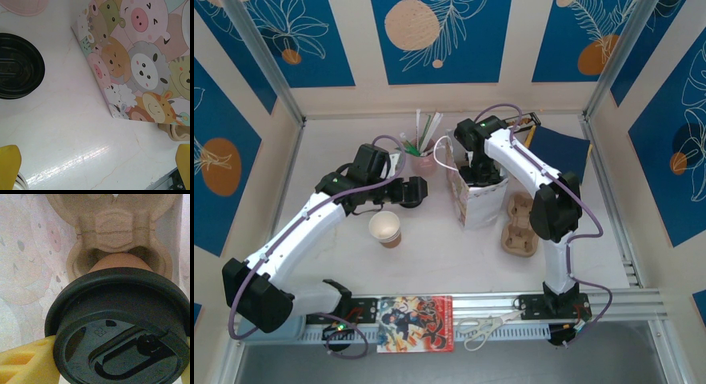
**Question:** What is the up/down distance the TCP must travel in the tool frame to align with the black lid at (112, 297) (metres)?
**Answer:** up 0.037

**Question:** For alignment with the black lid at (112, 297), what lateral step should the arm take (metres)?
**Answer:** left 0.004

